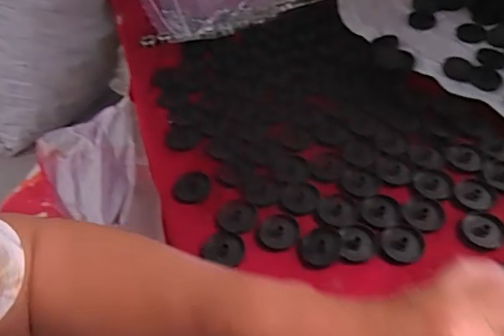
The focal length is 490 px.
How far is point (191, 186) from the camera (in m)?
0.439
